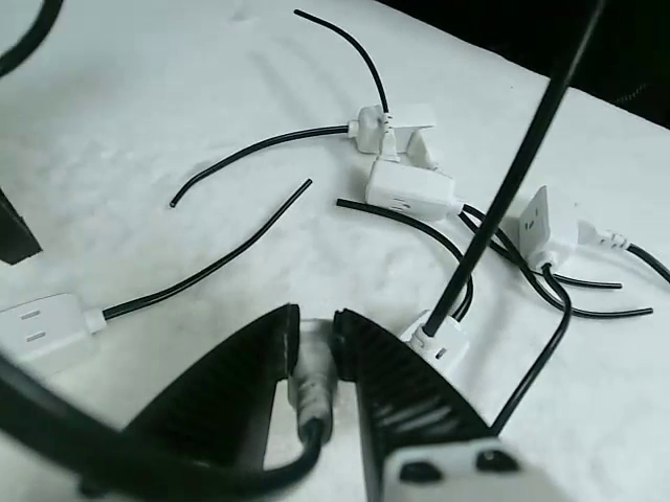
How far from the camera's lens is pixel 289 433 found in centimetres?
20.7

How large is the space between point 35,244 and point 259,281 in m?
0.10

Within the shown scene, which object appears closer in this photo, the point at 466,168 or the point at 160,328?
the point at 160,328

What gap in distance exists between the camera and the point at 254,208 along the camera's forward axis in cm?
28.1

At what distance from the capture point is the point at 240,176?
294 mm

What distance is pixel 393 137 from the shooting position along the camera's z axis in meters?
0.29

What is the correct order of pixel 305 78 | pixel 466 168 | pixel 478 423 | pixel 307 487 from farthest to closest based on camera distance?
pixel 305 78
pixel 466 168
pixel 307 487
pixel 478 423

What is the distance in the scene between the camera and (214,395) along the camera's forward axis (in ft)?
0.31

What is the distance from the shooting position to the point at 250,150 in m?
0.30

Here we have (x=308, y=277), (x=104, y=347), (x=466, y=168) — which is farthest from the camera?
(x=466, y=168)

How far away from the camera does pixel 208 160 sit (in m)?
0.30

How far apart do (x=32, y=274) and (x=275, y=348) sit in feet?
0.62

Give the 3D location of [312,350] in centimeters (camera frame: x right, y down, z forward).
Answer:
(-0.9, 2.6, 12.4)

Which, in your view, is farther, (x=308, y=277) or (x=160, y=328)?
(x=308, y=277)

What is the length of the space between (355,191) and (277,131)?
2.87 inches

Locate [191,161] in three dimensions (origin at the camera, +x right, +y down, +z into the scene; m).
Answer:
(-0.096, -0.056, 0.296)

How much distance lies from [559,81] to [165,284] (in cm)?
19.9

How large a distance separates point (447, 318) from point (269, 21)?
30.9cm

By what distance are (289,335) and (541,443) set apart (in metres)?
0.16

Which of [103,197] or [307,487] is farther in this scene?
[103,197]

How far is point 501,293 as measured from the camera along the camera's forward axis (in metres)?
0.27

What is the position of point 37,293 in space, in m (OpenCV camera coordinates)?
(-0.150, 0.020, 0.231)

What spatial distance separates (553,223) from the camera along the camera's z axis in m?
0.26
